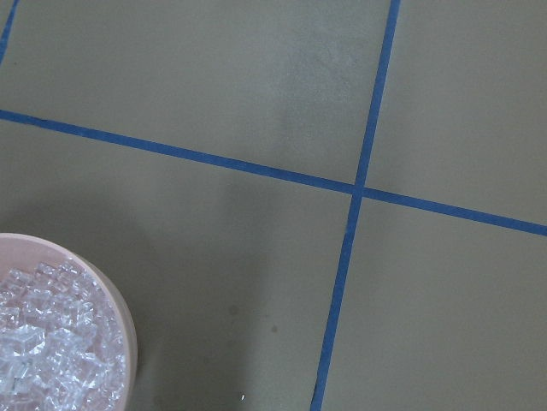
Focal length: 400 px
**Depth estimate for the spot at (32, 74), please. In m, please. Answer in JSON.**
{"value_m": 0.417}

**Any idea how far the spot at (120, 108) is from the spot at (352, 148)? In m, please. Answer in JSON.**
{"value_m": 0.244}

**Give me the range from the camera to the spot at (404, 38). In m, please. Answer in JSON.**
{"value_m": 0.419}

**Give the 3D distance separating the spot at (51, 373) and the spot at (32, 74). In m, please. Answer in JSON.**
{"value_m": 0.301}

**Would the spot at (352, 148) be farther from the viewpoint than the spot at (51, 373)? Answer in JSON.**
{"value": true}

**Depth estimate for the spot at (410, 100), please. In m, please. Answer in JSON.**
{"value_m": 0.409}

